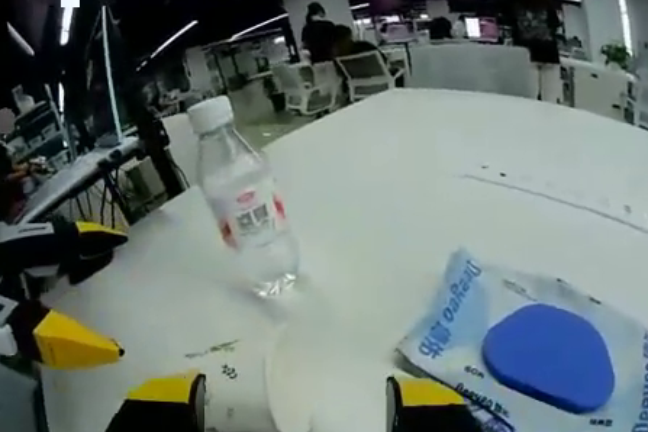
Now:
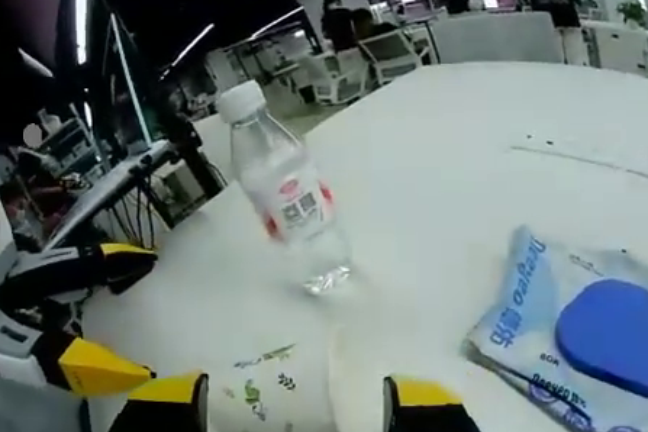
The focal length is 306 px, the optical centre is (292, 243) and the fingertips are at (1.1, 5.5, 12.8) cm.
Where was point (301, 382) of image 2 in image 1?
[242, 373]
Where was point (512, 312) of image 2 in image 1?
[442, 327]
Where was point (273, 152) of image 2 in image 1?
[234, 164]
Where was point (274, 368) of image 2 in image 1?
[219, 360]
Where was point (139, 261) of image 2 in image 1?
[110, 242]
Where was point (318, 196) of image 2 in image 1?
[271, 208]
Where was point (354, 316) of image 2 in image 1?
[296, 319]
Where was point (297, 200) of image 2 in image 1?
[252, 210]
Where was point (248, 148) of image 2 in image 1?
[213, 157]
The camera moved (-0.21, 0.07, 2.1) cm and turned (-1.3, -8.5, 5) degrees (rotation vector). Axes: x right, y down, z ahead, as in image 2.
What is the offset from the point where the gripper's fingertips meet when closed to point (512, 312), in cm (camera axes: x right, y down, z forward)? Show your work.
In image 1: (442, 327)
Lens distortion: too large to triangulate
Estimated depth ≈ 15.2 cm
Right of the camera ≈ 13.7 cm
Down from the camera ≈ 4.3 cm
Offset = (right, down, depth) − fingertips = (13.7, 4.3, 15.2) − (1.1, 5.5, 12.8) = (12.6, -1.2, 2.4) cm
Between the fingers? no
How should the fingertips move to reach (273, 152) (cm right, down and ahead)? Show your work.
In image 1: (234, 164)
Lens distortion: small
Corrected for the turn = (234, 164) rotated by (1.3, 8.5, -5) degrees = (273, 161)
Parallax in y = 161 − 152 = 9 px, too small to triangulate
Estimated depth ≈ 19.4 cm
Right of the camera ≈ -1.3 cm
Down from the camera ≈ -6.0 cm
Offset = (right, down, depth) − fingertips = (-1.3, -6.0, 19.4) − (1.1, 5.5, 12.8) = (-2.4, -11.5, 6.6) cm
Between the fingers? no
